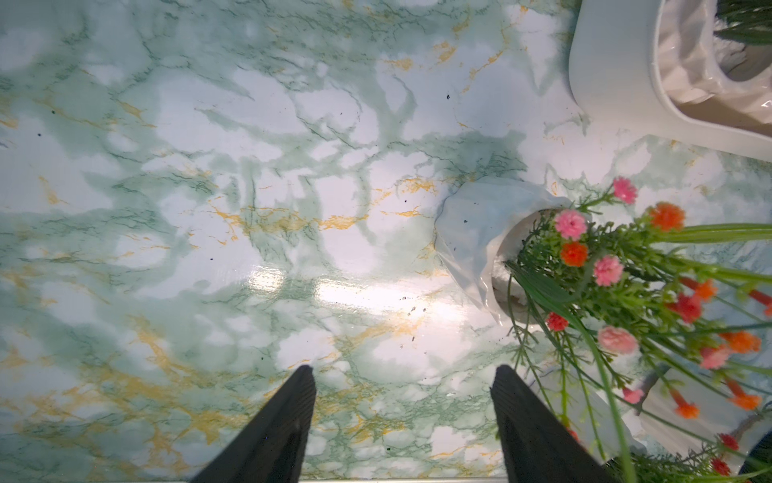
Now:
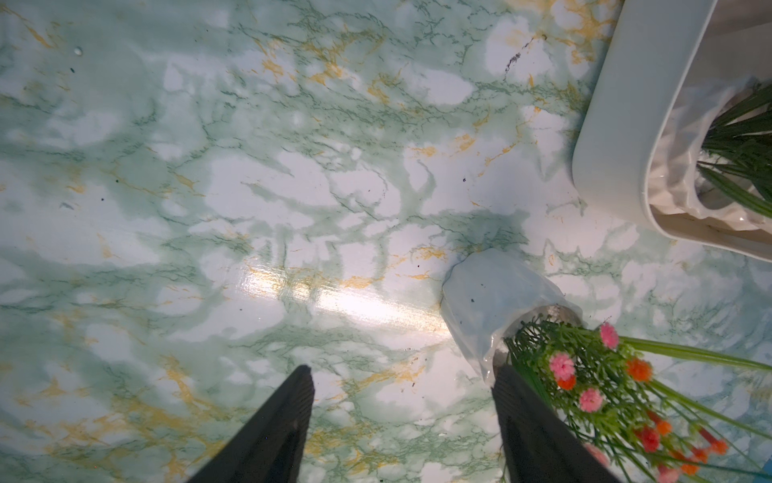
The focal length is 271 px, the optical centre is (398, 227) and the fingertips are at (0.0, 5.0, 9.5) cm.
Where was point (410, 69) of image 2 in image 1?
out of view
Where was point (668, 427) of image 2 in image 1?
[710, 289]
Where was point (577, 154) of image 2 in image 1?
[572, 59]
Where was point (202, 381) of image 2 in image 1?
[178, 344]
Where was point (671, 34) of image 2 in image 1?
out of view
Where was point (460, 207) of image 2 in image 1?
[447, 130]
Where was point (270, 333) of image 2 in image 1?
[247, 285]
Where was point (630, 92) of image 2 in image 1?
out of view
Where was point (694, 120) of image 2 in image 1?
out of view
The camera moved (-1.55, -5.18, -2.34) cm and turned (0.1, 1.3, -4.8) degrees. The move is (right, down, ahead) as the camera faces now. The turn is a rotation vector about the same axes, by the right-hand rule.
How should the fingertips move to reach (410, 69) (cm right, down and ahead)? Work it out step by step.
Same point in image 1: out of view, so can't triangulate
Depth by eye ≈ 19.9 cm
Right of the camera ≈ 0.8 cm
Down from the camera ≈ -10.9 cm
Offset = (right, down, depth) − fingertips = (0.8, -10.9, 19.9) − (0.0, 5.0, 9.5) = (0.8, -15.9, 10.4) cm
Is that point where the fingertips would close? no
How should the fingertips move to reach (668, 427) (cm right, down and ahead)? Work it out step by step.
Same point in image 1: (710, 289)
Lens distortion: small, but non-square pixels can throw off triangulation
Depth by eye ≈ 11.4 cm
Right of the camera ≈ 11.4 cm
Down from the camera ≈ 8.0 cm
Offset = (right, down, depth) − fingertips = (11.4, 8.0, 11.4) − (0.0, 5.0, 9.5) = (11.4, 3.0, 1.9) cm
Is that point where the fingertips would close? no
